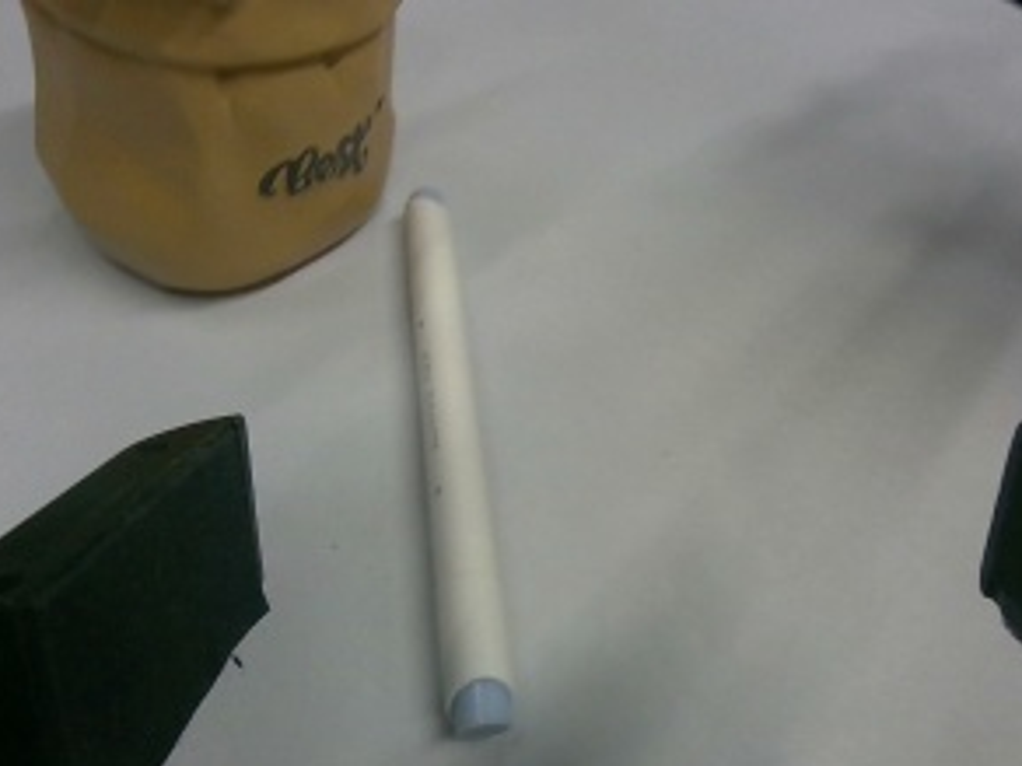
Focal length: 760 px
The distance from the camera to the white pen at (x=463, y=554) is 6 in.
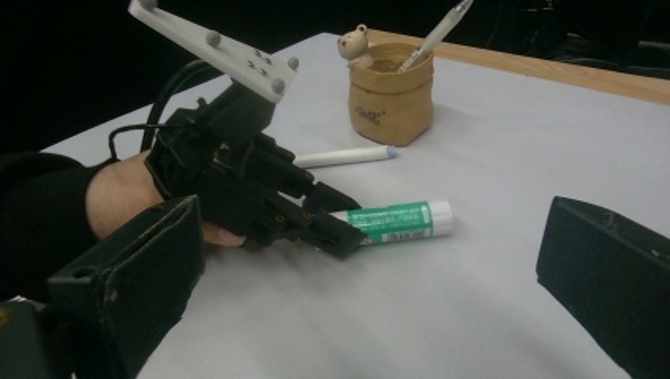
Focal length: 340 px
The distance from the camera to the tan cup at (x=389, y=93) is 12 in.
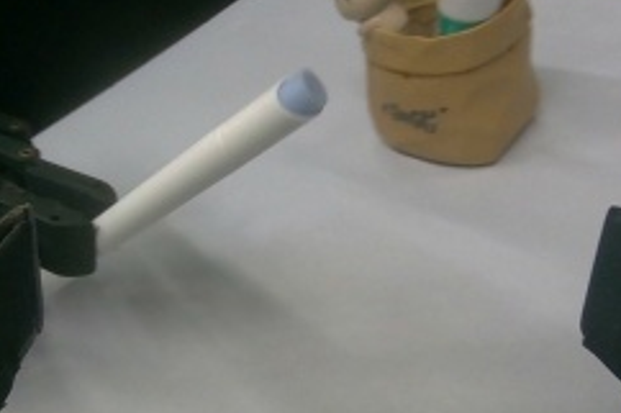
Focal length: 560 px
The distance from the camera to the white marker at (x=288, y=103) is 5 in.
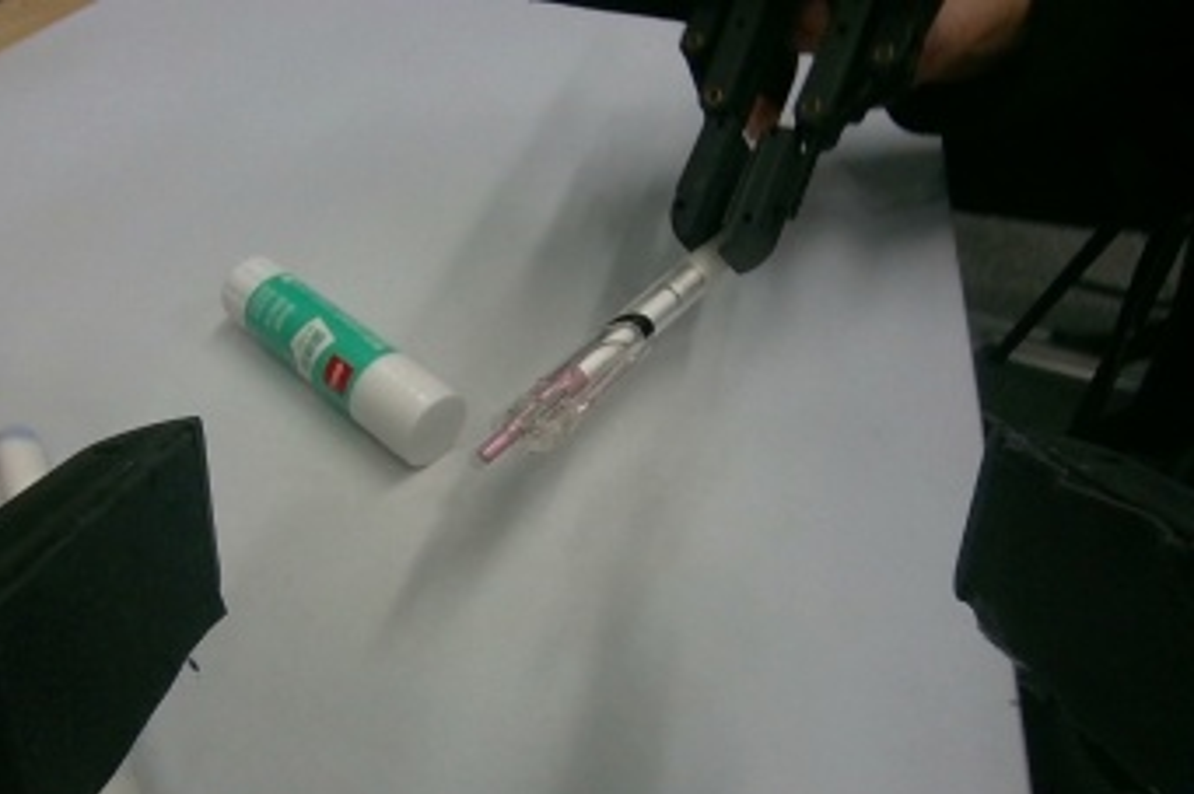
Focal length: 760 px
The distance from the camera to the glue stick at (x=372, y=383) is 9 in.
